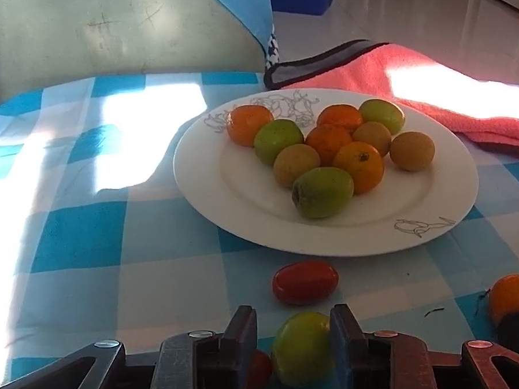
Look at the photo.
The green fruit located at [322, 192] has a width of thirty-six millimetres.
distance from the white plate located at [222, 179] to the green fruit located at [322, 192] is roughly seventy millimetres
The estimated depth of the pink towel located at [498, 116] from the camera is three hundred twenty-four millimetres.
